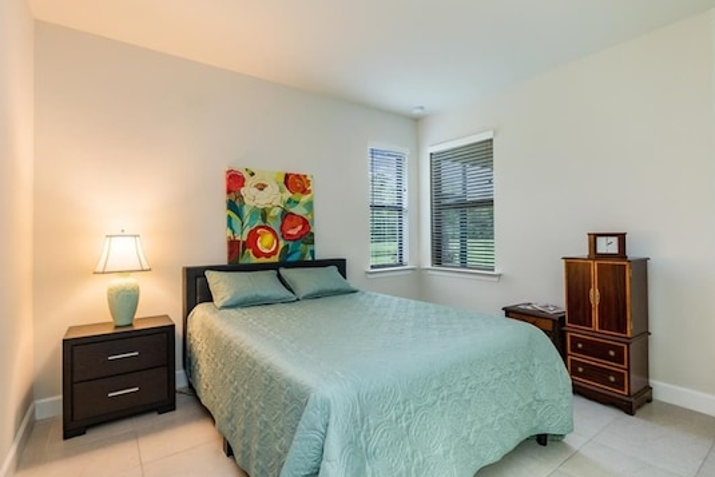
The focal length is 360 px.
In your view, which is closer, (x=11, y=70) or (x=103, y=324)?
(x=11, y=70)

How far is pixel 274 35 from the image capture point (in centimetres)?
258

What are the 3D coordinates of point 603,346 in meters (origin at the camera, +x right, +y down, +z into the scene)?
(1.71, 0.75, 2.53)

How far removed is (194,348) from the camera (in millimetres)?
2589

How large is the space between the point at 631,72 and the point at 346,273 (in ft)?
9.49

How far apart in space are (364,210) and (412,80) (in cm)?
139

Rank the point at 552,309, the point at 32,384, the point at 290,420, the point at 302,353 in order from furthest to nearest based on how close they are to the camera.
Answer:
the point at 552,309 > the point at 32,384 > the point at 302,353 > the point at 290,420

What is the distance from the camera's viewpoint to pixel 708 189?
2.34 m

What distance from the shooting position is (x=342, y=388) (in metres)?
1.28

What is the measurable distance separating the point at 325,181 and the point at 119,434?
2.60m

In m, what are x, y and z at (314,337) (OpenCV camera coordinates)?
(-0.23, 0.52, 1.89)

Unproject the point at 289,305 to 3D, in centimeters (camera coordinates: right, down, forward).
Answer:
(-52, 51, 274)

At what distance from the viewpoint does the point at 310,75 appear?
3.23m

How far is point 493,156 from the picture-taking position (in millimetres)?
3642

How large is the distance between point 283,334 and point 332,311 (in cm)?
61

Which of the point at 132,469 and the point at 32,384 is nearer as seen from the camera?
the point at 132,469

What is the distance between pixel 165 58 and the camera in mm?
2831

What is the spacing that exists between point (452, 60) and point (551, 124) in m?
1.05

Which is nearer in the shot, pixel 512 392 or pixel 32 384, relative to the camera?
pixel 512 392

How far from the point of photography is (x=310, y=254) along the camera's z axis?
3.54 m

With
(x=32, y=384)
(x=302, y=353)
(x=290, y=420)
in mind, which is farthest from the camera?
(x=32, y=384)

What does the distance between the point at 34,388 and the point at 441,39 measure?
368cm

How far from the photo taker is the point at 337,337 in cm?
188
